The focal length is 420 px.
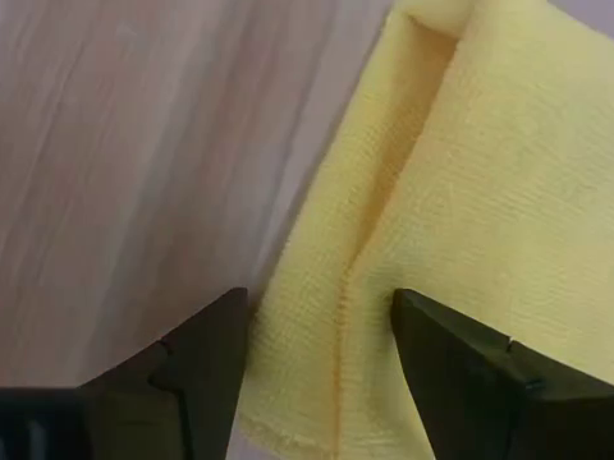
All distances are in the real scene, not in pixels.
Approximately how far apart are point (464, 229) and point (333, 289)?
0.131 ft

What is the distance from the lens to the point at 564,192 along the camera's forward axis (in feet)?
0.41

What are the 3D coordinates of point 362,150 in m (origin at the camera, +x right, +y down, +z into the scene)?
(0.015, -0.021, 0.113)

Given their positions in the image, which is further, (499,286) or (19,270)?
(499,286)

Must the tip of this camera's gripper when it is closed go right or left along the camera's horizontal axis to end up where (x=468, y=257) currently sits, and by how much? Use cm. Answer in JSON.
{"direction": "right", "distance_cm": 4.1}

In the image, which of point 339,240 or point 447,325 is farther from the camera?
point 339,240

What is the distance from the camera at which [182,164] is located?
0.10m

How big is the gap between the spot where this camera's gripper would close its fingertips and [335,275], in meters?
0.008

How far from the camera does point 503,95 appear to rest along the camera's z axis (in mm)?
117

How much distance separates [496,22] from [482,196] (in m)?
0.05

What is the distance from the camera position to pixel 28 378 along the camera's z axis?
0.301 feet

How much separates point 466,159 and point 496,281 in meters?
0.04

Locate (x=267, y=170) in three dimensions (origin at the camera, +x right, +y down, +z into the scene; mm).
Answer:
(-10, -16, 109)

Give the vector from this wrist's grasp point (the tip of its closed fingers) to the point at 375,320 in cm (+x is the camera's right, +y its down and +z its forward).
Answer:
(1.4, 0.5, 0.2)

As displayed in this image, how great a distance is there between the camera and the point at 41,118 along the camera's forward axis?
93 mm

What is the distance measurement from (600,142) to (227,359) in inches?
4.81

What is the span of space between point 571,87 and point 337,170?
0.237ft

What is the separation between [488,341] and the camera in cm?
7.5

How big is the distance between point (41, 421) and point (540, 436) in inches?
2.30

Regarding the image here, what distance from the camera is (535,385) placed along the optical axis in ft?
0.20

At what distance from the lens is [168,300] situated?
10.2 centimetres

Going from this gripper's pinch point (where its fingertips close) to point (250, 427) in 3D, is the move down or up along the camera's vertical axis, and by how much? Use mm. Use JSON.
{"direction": "down", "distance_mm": 32}

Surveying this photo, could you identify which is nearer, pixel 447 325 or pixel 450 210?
pixel 447 325

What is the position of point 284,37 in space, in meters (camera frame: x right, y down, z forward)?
(-0.006, -0.051, 0.111)

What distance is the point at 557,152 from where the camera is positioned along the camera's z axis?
0.402ft
